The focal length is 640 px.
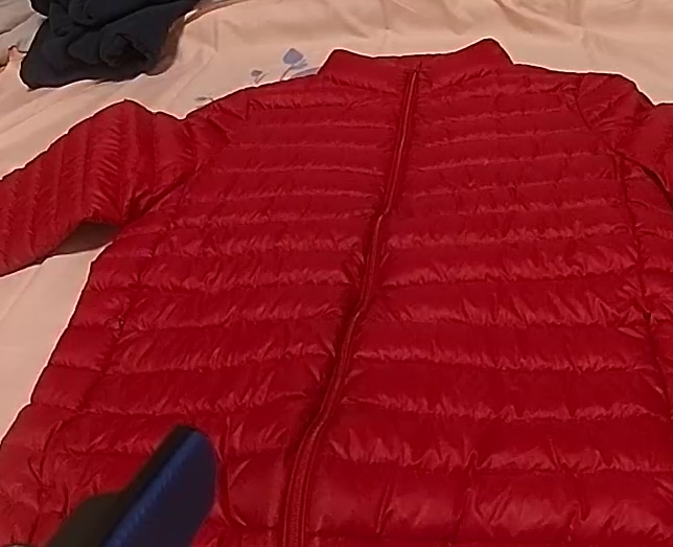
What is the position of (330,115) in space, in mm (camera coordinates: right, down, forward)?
(-8, -141, 571)

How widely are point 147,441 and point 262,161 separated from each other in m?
0.280

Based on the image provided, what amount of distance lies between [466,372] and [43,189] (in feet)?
1.453

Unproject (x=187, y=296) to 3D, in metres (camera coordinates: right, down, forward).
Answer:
(-0.099, 0.015, 0.418)

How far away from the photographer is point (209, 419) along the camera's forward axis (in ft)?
1.054

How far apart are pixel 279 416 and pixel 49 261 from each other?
331 millimetres

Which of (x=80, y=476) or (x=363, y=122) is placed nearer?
(x=80, y=476)

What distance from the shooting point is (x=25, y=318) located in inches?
18.56

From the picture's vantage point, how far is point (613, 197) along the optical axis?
0.404m

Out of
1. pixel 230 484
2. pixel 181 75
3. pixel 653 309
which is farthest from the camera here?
pixel 181 75

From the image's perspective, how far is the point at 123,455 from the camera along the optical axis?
1.036ft

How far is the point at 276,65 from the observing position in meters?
0.758

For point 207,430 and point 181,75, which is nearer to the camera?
point 207,430

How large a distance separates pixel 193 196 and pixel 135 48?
389mm

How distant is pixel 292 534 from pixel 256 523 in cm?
2.0

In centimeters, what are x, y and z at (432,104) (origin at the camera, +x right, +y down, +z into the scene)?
(8.3, -15.3, 56.3)

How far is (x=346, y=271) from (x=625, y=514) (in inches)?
8.89

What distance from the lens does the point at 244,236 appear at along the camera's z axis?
45.2cm

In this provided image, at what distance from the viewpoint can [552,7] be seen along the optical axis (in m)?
0.687

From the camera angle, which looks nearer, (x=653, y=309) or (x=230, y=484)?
(x=230, y=484)

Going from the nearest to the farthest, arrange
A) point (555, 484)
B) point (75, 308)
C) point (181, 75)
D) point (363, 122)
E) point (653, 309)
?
point (555, 484) < point (653, 309) < point (75, 308) < point (363, 122) < point (181, 75)

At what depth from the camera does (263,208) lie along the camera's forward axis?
0.475 meters

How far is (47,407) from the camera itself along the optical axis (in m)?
0.367
